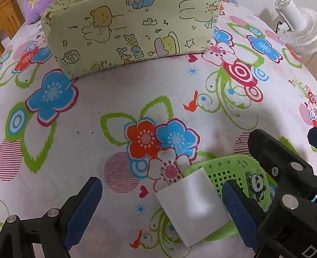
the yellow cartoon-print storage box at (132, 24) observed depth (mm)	143
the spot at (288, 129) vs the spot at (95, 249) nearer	spot at (95, 249)
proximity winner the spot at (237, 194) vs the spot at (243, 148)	spot at (237, 194)
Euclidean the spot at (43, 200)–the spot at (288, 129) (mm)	298
